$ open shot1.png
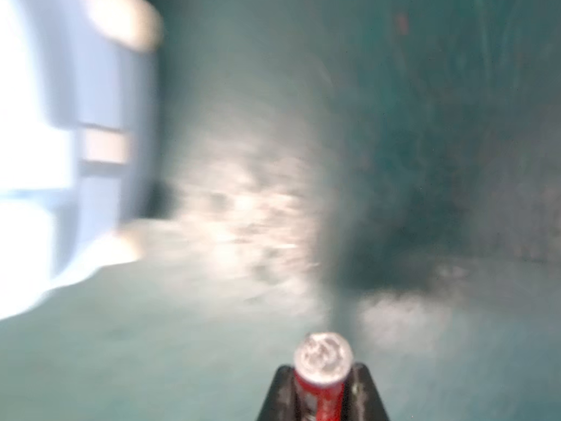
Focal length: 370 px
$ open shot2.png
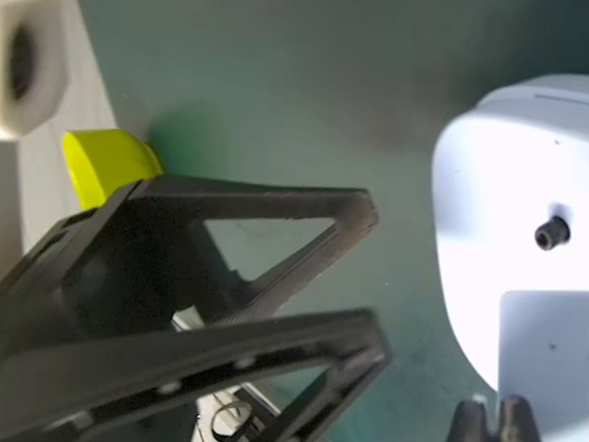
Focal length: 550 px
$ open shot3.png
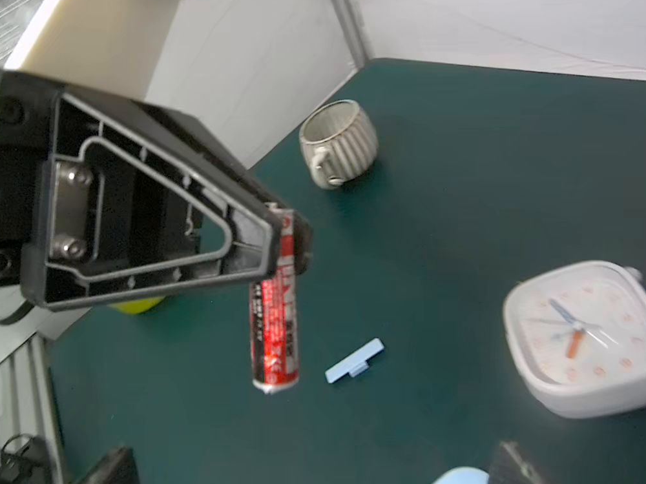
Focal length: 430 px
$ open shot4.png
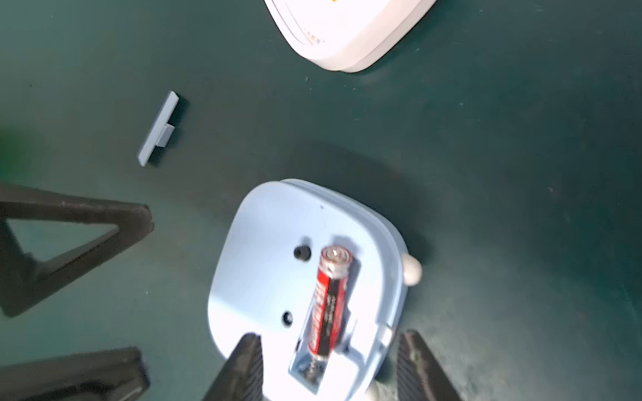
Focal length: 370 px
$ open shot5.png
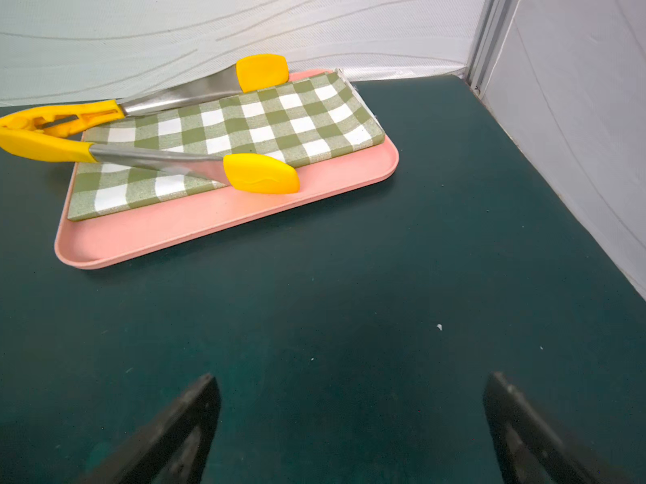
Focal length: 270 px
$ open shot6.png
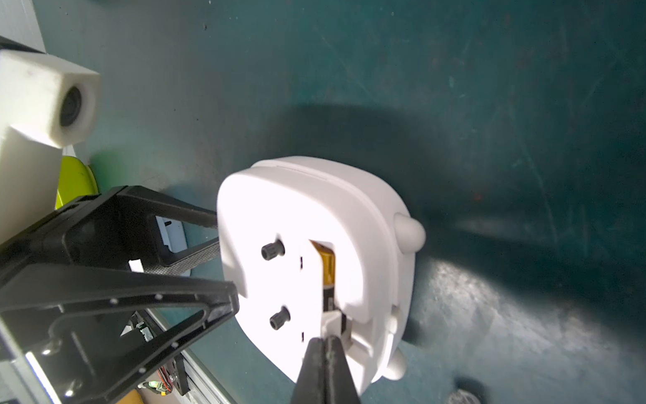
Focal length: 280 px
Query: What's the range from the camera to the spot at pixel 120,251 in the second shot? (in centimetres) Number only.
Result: 19.7
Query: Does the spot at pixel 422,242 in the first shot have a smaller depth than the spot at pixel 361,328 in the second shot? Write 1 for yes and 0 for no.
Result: 1
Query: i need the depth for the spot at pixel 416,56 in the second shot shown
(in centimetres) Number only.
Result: 20.5
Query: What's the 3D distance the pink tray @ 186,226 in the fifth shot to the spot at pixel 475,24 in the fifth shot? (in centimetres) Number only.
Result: 46.8
